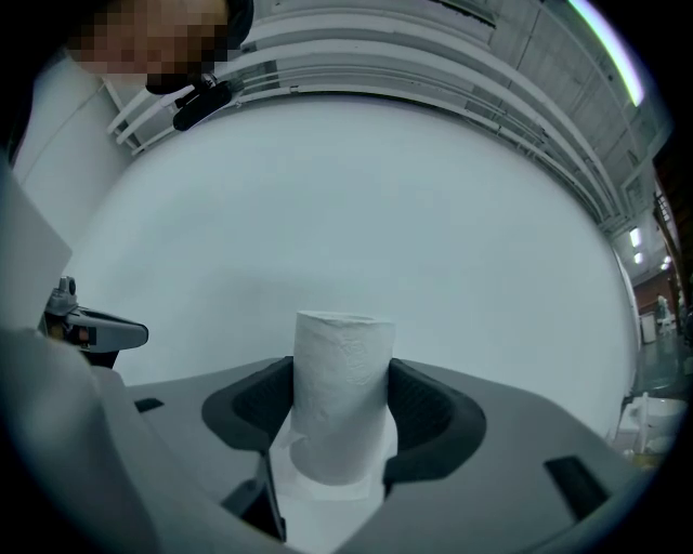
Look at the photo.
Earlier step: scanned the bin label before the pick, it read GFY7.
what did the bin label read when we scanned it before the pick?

The bin label read GFY7.

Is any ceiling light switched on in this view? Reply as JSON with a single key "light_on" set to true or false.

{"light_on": true}

Quick sanity check: the point at (249,172) more than 90cm out from the camera? (Y/N)

N

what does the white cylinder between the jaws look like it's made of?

It looks like it's made of soft paper, like a paper towel roll.

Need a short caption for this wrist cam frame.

A gripper holds a white paper roll in front of a plain white surface.

